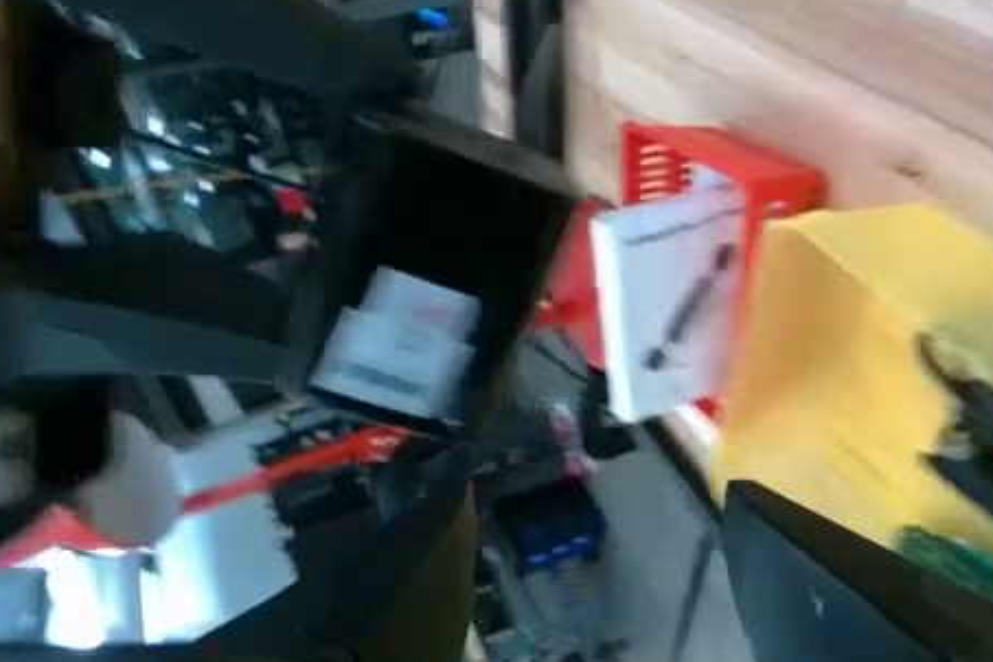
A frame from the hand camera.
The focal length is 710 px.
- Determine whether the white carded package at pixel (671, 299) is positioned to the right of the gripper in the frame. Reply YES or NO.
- YES
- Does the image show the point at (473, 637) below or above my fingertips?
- below
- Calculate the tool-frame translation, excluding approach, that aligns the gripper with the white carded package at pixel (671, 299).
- 57 millimetres to the right, then 26 millimetres down
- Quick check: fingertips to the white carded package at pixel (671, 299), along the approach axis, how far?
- 265 millimetres
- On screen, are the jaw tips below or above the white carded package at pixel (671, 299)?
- below
